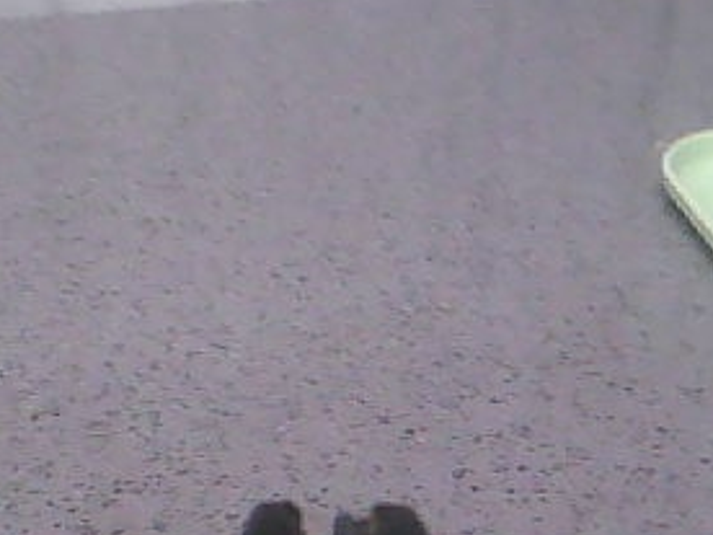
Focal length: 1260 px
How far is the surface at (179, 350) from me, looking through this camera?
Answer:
44 cm
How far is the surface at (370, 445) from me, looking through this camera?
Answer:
39 cm
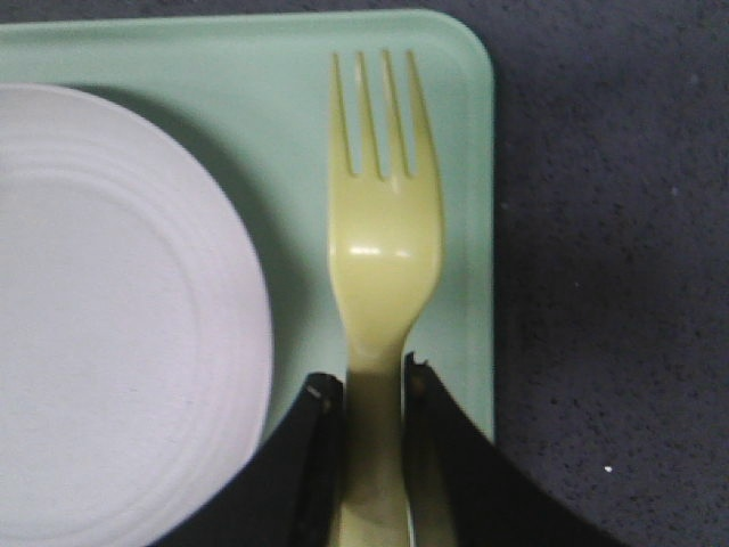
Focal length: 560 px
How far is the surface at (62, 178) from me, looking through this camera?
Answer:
25 cm
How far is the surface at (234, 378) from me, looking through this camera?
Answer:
24 cm
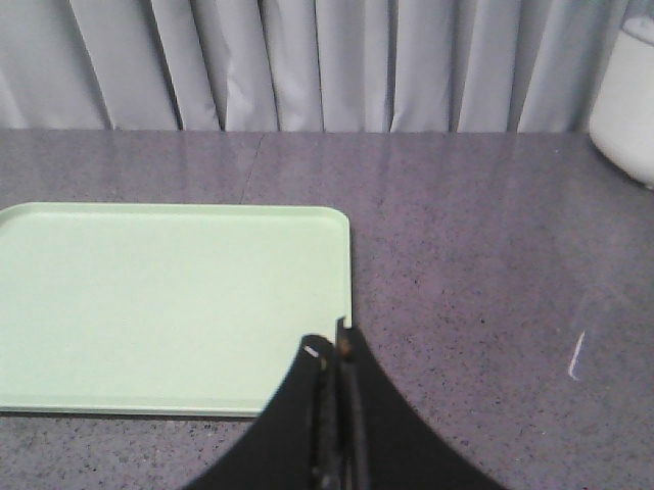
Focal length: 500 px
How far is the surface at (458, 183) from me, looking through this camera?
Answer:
61 cm
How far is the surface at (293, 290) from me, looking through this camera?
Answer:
45 cm
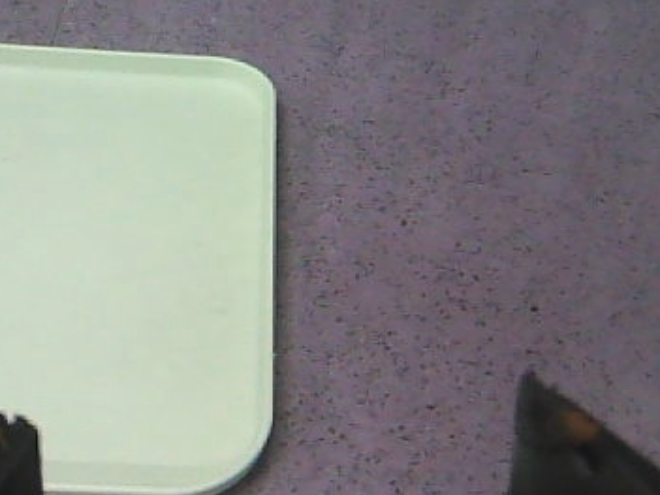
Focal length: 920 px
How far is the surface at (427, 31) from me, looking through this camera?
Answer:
55 cm
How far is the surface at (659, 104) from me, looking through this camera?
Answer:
51 cm
